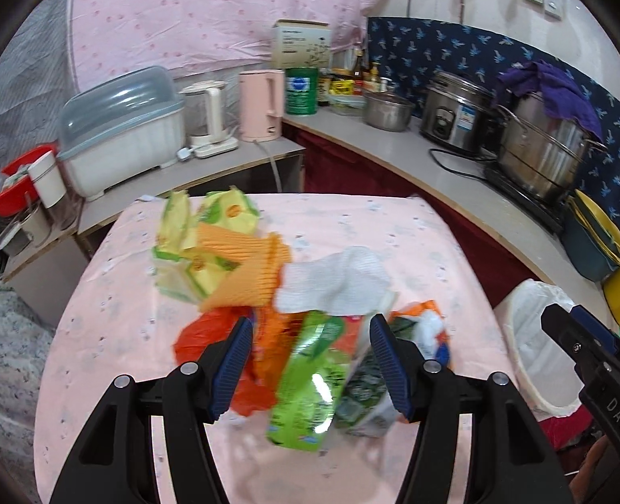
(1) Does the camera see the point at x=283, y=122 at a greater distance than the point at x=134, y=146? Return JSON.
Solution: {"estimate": true}
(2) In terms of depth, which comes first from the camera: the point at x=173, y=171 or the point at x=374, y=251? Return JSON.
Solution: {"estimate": "point at x=374, y=251"}
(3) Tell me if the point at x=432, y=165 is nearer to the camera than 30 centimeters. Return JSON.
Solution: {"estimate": false}
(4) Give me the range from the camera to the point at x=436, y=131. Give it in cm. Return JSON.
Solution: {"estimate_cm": 66.2}
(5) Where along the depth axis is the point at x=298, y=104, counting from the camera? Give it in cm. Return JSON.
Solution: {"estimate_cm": 77.3}
